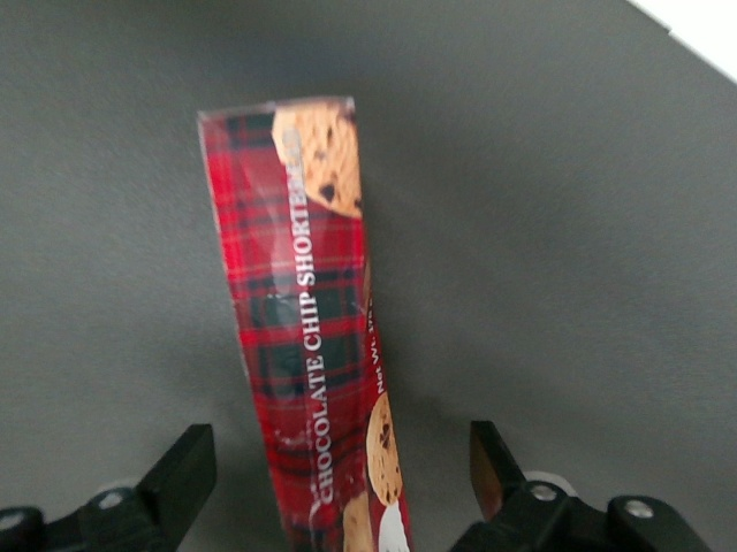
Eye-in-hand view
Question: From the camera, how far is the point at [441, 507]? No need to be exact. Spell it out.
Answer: twenty-one centimetres

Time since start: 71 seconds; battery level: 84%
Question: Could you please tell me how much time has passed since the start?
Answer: 71 seconds

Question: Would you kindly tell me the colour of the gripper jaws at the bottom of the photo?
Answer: The gripper jaws are black.

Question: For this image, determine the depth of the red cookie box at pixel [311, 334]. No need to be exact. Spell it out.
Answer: twelve centimetres

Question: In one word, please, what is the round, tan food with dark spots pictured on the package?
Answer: Cookie

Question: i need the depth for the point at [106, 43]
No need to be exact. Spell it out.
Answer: nineteen centimetres

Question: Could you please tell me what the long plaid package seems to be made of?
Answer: It seems to be made of thin cardboard.

